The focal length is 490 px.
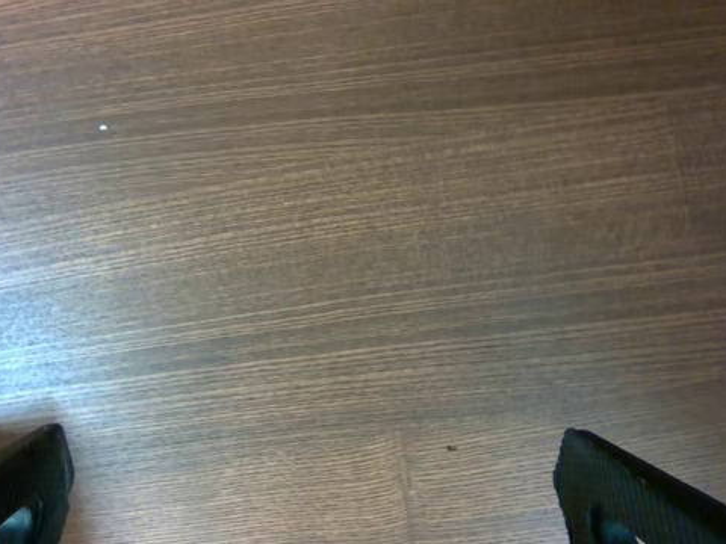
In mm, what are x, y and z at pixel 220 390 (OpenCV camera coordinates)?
(-75, 62, 251)

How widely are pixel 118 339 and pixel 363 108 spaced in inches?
7.15

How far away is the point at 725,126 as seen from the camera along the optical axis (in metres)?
0.281

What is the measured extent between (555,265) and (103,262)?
241mm

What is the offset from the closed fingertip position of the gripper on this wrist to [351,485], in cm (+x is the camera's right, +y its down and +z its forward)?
(0.3, 7.5, 15.7)

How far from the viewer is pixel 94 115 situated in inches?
10.18

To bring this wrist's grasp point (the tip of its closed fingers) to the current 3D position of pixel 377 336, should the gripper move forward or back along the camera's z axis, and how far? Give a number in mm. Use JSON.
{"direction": "forward", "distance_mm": 164}

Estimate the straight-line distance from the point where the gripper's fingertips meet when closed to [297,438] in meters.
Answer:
0.168

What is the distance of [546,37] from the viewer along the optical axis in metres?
0.279

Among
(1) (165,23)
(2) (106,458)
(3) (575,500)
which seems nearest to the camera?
(3) (575,500)

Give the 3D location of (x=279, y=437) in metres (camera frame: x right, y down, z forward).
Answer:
(-0.044, 0.086, 0.251)

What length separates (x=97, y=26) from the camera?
0.263 metres

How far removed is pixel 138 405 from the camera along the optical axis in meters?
0.248

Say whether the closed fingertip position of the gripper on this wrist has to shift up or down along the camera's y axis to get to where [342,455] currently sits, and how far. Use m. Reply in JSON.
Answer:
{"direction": "down", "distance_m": 0.060}

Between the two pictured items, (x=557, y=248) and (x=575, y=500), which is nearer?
(x=575, y=500)

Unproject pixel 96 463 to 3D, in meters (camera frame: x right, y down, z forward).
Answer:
(-0.140, 0.100, 0.244)

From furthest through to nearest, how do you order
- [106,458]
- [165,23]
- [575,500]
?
[165,23] → [106,458] → [575,500]

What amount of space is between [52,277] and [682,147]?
34.7 cm

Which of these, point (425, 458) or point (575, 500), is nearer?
point (575, 500)

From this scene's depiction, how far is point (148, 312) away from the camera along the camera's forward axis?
0.252 m

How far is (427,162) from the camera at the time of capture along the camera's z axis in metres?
0.268

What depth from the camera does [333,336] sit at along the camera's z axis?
257 mm

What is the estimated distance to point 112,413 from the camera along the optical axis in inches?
9.70

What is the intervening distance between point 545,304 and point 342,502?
0.147 metres

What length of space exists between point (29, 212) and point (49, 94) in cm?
6.8

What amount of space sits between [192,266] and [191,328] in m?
0.033

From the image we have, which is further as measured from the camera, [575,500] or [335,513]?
[335,513]
